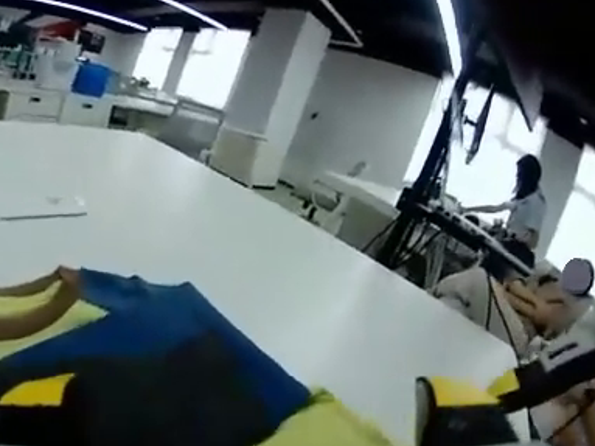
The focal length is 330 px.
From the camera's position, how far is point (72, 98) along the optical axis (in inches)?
66.36

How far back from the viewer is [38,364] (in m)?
0.132

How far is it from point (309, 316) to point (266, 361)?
4.34 inches

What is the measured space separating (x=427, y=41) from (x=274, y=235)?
171.59 inches

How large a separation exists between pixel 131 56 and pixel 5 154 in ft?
21.863

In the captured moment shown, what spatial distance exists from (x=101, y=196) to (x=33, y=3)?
6.631 meters

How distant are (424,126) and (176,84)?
170.38 inches

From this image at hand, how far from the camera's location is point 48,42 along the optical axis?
3.761 metres

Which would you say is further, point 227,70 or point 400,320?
point 227,70

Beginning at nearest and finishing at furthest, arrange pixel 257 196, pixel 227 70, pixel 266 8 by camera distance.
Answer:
1. pixel 257 196
2. pixel 266 8
3. pixel 227 70

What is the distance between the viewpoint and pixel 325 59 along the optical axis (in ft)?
15.467

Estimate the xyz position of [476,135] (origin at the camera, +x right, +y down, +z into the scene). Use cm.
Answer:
(92.0, -44.6, 145.7)

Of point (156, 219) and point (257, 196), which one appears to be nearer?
point (156, 219)

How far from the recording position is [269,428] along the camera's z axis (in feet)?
0.570

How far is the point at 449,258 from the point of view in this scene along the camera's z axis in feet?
6.168

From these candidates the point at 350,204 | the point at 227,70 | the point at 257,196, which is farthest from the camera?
the point at 227,70

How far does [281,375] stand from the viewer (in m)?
0.222

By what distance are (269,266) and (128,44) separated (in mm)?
7090

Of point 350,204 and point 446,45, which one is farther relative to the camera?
point 446,45

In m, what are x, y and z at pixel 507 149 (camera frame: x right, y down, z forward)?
(2.893, -1.020, 3.746)

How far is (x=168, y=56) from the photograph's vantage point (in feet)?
17.576

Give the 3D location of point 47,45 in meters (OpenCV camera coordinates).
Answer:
(-4.045, -3.179, 3.768)

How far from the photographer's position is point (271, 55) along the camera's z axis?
3.954m
